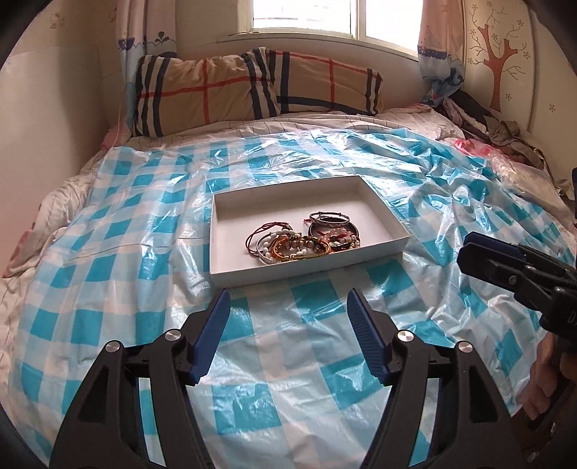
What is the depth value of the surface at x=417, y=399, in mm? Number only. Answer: 44
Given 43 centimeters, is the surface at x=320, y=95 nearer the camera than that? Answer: nope
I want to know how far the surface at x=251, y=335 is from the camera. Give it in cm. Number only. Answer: 23.3
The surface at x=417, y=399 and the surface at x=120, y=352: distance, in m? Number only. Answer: 0.103
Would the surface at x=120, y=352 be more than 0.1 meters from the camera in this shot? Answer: nope
